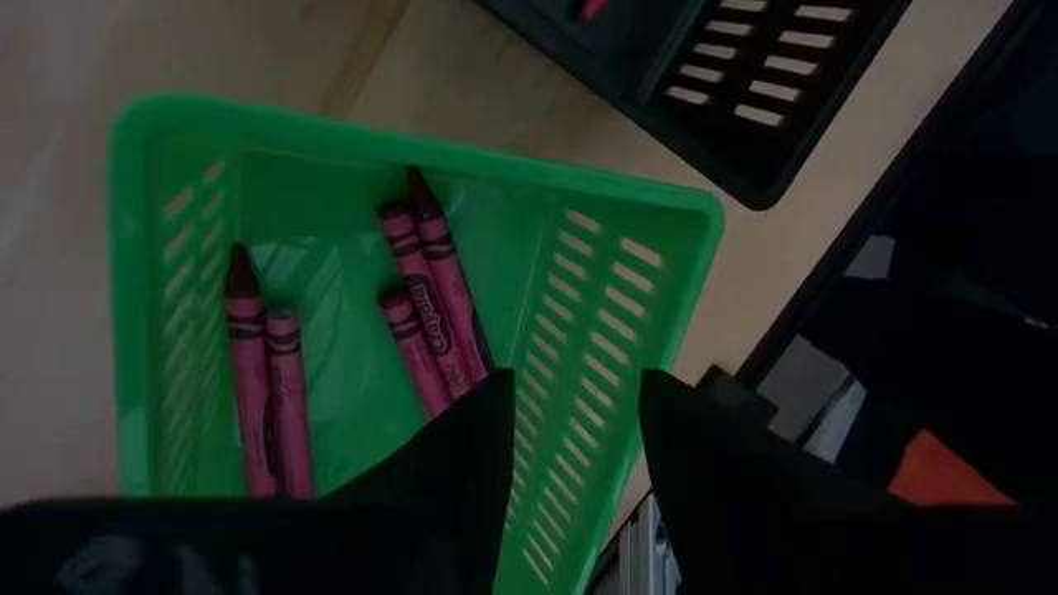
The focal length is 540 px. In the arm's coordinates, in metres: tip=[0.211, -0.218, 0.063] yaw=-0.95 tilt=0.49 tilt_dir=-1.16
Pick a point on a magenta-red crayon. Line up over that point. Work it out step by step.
Magenta-red crayon: at (394, 298)
Where the gripper would land: (473, 288)
Gap right in the picture: about -0.023 m
Gap up in the picture: about 0.000 m
Picture right, in the arm's axes = (cos(yaw), sin(yaw)) = (cos(-0.95), sin(-0.95)) = (0.582, -0.813)
Picture up, in the arm's axes = (-sin(yaw), cos(yaw)) = (0.813, 0.582)
Move = gap right * picture right + gap up * picture up = -0.023 * (0.582, -0.813) + 0.000 * (0.813, 0.582) = (-0.013, 0.019) m
New position = tip + move = (0.211, -0.218) + (-0.013, 0.019) = (0.198, -0.199) m
Distance to move = sqrt((-0.013)^2 + 0.019^2) = 0.023 m
Already lined up (within 0.02 m)? 0.023 >= 0.02, so no
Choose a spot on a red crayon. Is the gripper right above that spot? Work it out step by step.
Red crayon: at (285, 329)
Where the gripper would land: (473, 288)
Gap right in the picture: about -0.052 m
Gap up in the picture: about -0.001 m
Picture right, in the arm's axes = (cos(yaw), sin(yaw)) = (cos(-0.95), sin(-0.95)) = (0.582, -0.813)
Picture up, in the arm's axes = (-sin(yaw), cos(yaw)) = (0.813, 0.582)
Move = gap right * picture right + gap up * picture up = -0.052 * (0.582, -0.813) + (-0.001) * (0.813, 0.582) = (-0.031, 0.042) m
New position = tip + move = (0.211, -0.218) + (-0.031, 0.042) = (0.180, -0.176) m
Distance to move = sqrt((-0.031)^2 + 0.042^2) = 0.052 m
Lined up (within 0.02 m)? 0.052 >= 0.02, so no
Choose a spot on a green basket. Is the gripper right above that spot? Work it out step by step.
Green basket: at (586, 242)
Where the gripper would land: (473, 288)
Gap right in the picture: about 0.031 m
Gap up in the picture: about 0.014 m
Picture right, in the arm's axes = (cos(yaw), sin(yaw)) = (cos(-0.95), sin(-0.95)) = (0.582, -0.813)
Picture up, in the arm's axes = (-sin(yaw), cos(yaw)) = (0.813, 0.582)
Move = gap right * picture right + gap up * picture up = 0.031 * (0.582, -0.813) + 0.014 * (0.813, 0.582) = (0.029, -0.017) m
New position = tip + move = (0.211, -0.218) + (0.029, -0.017) = (0.240, -0.235) m
Distance to move = sqrt(0.029^2 + (-0.017)^2) = 0.034 m
Lined up (within 0.02 m)? 0.034 >= 0.02, so no
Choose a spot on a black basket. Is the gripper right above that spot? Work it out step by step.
Black basket: at (729, 73)
Where the gripper would land: (473, 288)
Gap right in the picture: about 0.068 m
Gap up in the picture: about 0.059 m
Picture right, in the arm's axes = (cos(yaw), sin(yaw)) = (cos(-0.95), sin(-0.95)) = (0.582, -0.813)
Picture up, in the arm's axes = (-sin(yaw), cos(yaw)) = (0.813, 0.582)
Move = gap right * picture right + gap up * picture up = 0.068 * (0.582, -0.813) + 0.059 * (0.813, 0.582) = (0.088, -0.021) m
New position = tip + move = (0.211, -0.218) + (0.088, -0.021) = (0.299, -0.239) m
Distance to move = sqrt(0.088^2 + (-0.021)^2) = 0.090 m
Lined up (within 0.02 m)? 0.090 >= 0.02, so no
